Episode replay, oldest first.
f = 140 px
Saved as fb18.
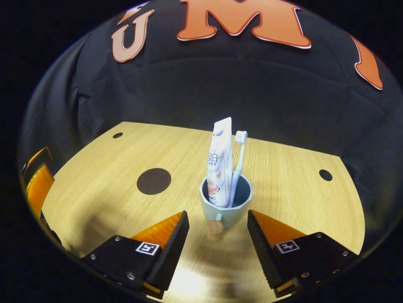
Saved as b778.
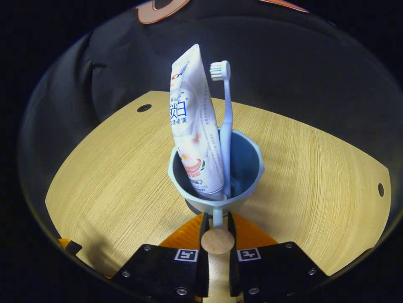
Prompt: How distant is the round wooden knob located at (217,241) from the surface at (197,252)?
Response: 2.1 cm

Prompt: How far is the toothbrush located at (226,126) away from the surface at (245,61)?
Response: 31.9 cm

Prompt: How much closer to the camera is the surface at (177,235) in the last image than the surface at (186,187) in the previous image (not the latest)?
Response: 21.1 cm

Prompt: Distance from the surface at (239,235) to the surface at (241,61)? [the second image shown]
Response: 42.1 cm

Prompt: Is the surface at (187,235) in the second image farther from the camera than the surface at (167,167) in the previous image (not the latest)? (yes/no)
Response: No

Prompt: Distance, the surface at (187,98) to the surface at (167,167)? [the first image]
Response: 30.0 cm

